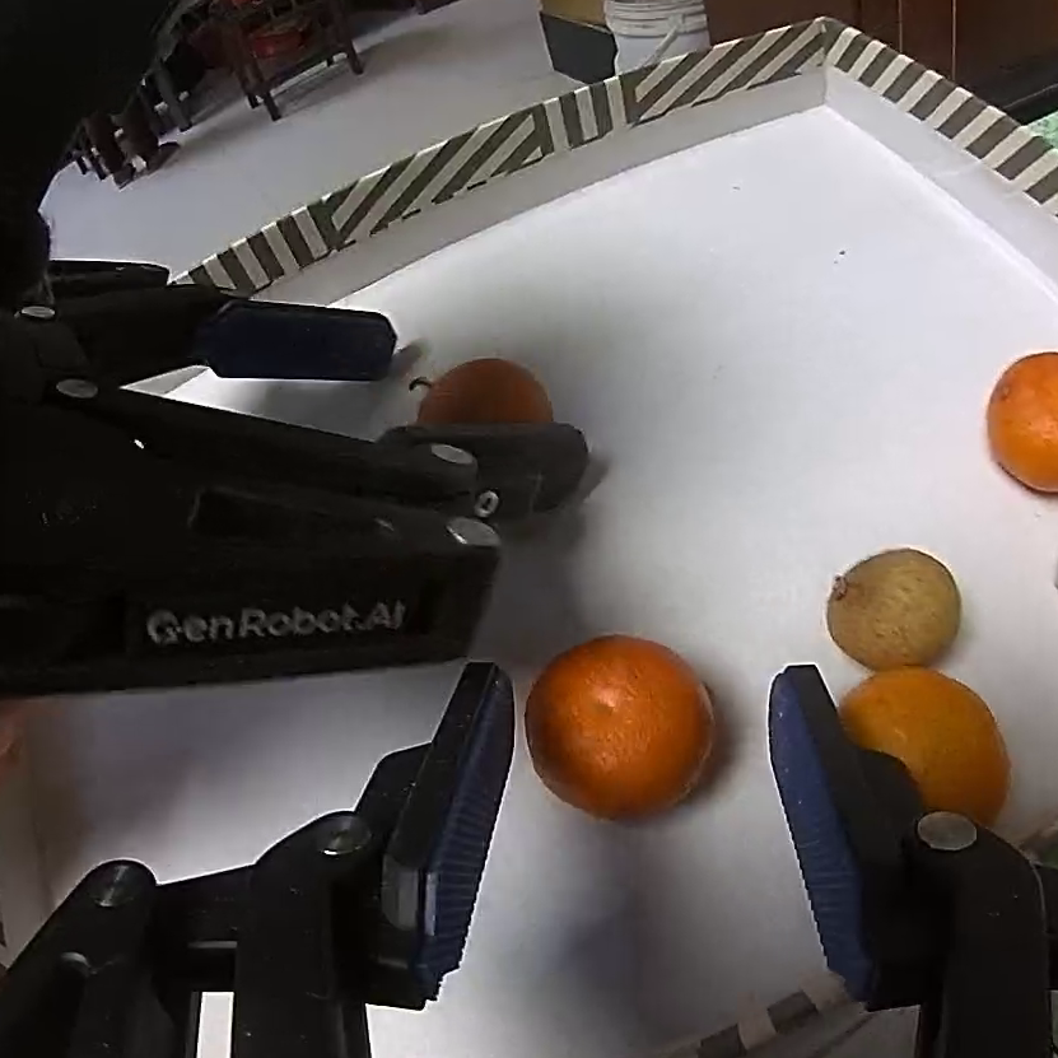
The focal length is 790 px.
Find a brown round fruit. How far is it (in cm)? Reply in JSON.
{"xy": [484, 391], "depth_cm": 16.9}
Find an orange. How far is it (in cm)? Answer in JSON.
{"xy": [618, 718], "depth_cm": 12.4}
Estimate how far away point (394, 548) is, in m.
0.093
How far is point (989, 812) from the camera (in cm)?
10.8
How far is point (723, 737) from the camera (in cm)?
14.3
